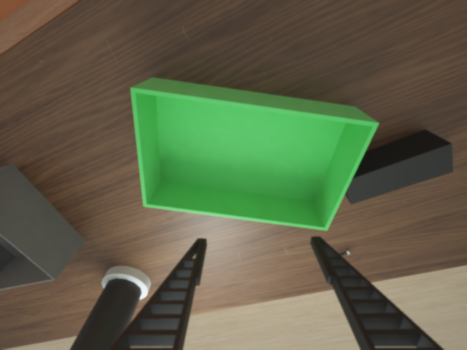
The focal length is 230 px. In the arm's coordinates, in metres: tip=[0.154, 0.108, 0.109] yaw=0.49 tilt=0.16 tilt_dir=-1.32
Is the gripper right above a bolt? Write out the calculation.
Bolt: at (345, 252)
Spot straight below the gripper: (253, 138)
Error right in the image ≈ 0.156 m
Error up in the image ≈ -0.205 m
Image right, in the arm's axes = (cos(yaw), sin(yaw)) = (cos(0.49), sin(0.49)) = (0.882, 0.471)
Image up, in the arm's axes = (-sin(yaw), cos(yaw)) = (-0.471, 0.882)
Move = error right × image right + error up × image up = 0.156 × (0.882, 0.471) + (-0.205) × (-0.471, 0.882) = (0.234, -0.107) m
Target = tip + move = (0.154, 0.108) + (0.234, -0.107) = (0.388, 0.001) m
Length of the move = √(0.234² + (-0.107)²) = 0.257 m
Lined up (within 0.02 m)? 0.257 ≥ 0.02, so no
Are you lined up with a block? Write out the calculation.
Block: at (400, 165)
Spot straight below the gripper: (253, 138)
Error right in the image ≈ 0.162 m
Error up in the image ≈ -0.019 m
Image right, in the arm's axes = (cos(yaw), sin(yaw)) = (cos(0.49), sin(0.49)) = (0.882, 0.471)
Image up, in the arm's axes = (-sin(yaw), cos(yaw)) = (-0.471, 0.882)
Move = error right × image right + error up × image up = 0.162 × (0.882, 0.471) + (-0.019) × (-0.471, 0.882) = (0.152, 0.060) m
Target = tip + move = (0.154, 0.108) + (0.152, 0.060) = (0.306, 0.168) m
Length of the move = √(0.152² + 0.060²) = 0.163 m
Lined up (within 0.02 m)? 0.163 ≥ 0.02, so no
